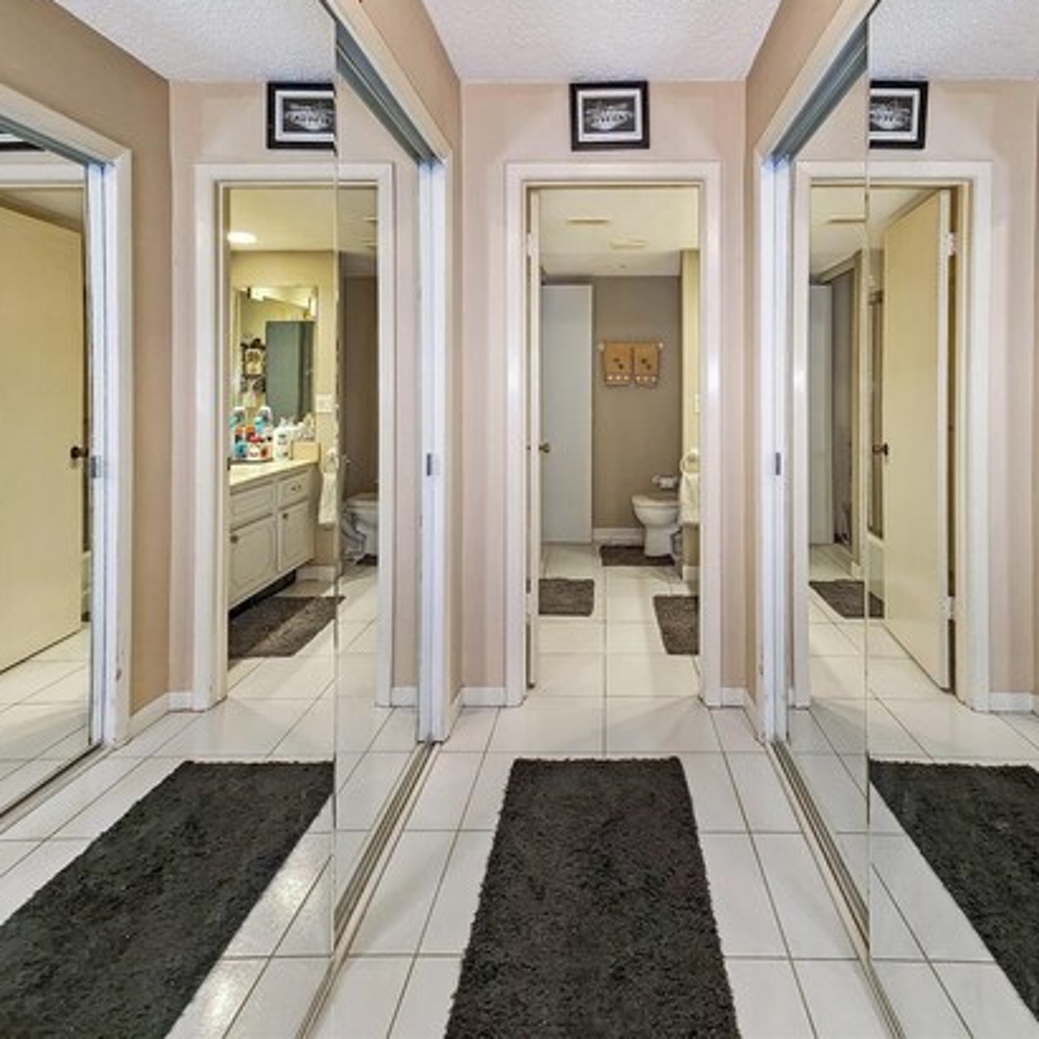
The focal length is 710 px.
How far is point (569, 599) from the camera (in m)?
4.61
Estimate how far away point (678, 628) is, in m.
4.05
